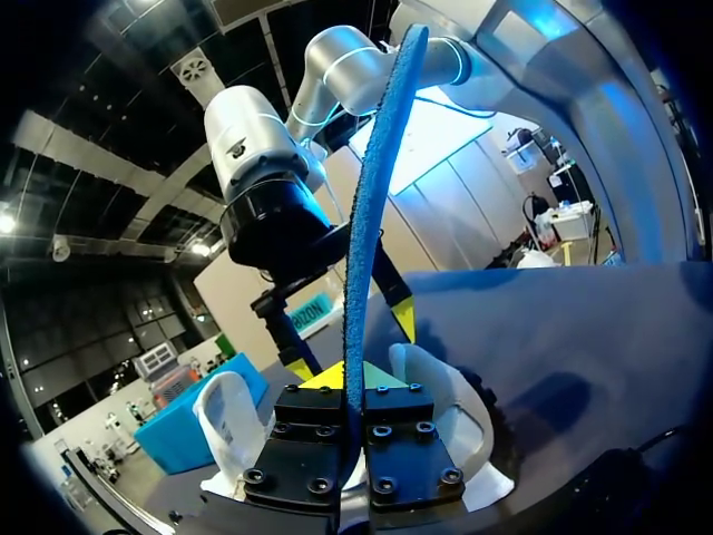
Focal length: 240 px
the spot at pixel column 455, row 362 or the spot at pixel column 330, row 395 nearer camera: the spot at pixel column 330, row 395
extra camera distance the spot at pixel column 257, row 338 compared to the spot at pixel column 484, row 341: 220.0 centimeters
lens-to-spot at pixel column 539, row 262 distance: 131.7 centimeters
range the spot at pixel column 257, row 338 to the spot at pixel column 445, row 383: 270.2 centimeters
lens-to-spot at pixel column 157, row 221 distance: 444.3 centimeters
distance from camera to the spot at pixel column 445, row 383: 10.3 centimeters
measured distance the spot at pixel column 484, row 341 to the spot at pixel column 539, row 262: 159.5 centimeters
